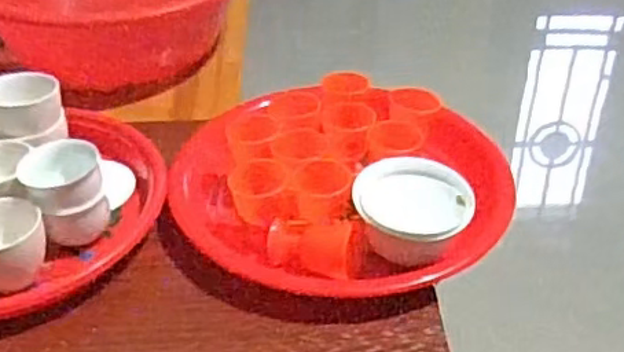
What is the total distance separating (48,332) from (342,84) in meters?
0.298

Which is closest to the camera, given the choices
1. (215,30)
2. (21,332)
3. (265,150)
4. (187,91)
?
(21,332)

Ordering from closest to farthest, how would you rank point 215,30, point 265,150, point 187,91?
point 265,150, point 187,91, point 215,30

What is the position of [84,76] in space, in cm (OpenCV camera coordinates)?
(-25.1, -11.0, 87.8)

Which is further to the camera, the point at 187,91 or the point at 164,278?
the point at 187,91

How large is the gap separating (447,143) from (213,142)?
0.184 metres

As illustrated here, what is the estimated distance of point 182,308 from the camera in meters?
0.548

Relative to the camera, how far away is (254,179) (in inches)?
22.56

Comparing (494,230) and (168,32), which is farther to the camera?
(168,32)

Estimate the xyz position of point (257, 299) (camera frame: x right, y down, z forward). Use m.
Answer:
(-0.038, 0.086, 0.546)

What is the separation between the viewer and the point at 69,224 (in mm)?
562

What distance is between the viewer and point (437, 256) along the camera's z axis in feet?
1.789

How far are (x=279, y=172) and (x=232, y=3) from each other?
0.415 m

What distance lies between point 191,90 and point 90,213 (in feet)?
0.942

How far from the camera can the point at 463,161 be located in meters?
0.609

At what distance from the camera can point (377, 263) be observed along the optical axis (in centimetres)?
54.4

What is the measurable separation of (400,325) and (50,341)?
23.2 cm

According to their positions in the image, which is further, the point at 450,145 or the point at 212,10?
the point at 212,10

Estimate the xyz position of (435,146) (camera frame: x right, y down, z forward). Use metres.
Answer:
(0.098, -0.023, 0.618)

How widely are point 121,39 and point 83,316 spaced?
0.416m

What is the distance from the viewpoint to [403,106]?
0.634 meters

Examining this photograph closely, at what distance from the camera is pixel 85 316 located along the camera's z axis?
54.2 cm

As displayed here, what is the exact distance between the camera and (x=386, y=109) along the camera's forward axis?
0.638 m
